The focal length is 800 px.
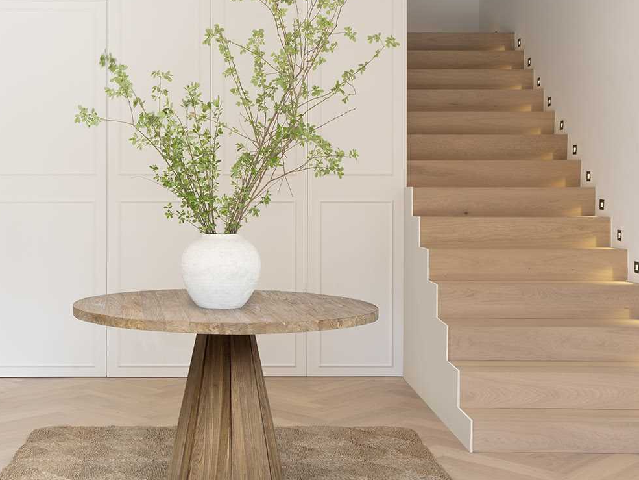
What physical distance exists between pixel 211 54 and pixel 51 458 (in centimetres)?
264

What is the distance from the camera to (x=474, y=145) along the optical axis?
5.52 m

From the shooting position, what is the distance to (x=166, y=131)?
8.43 ft

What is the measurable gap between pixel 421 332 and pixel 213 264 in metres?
2.23

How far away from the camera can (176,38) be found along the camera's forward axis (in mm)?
4909

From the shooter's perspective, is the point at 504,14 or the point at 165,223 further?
the point at 504,14

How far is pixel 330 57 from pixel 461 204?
121 centimetres

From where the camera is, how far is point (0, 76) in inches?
189

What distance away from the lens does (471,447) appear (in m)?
3.64

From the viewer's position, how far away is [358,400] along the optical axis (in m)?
4.52

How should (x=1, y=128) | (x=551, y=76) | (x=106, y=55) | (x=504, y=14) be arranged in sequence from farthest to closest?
(x=504, y=14), (x=551, y=76), (x=1, y=128), (x=106, y=55)

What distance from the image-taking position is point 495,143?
5522 millimetres

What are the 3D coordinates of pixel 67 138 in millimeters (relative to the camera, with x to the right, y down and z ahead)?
(-1563, -632, 4861)

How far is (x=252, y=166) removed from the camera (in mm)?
2707

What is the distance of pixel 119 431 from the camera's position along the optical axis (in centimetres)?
377

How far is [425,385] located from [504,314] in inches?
23.1

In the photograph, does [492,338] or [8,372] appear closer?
[492,338]

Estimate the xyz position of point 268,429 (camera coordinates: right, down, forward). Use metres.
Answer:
(-0.17, 0.64, 2.74)

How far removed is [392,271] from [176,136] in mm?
2686

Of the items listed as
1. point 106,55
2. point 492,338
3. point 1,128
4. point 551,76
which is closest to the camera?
point 106,55

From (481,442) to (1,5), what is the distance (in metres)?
3.73

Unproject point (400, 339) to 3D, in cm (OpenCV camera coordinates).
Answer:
(50, 62, 509)

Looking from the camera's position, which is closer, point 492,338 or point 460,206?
point 492,338
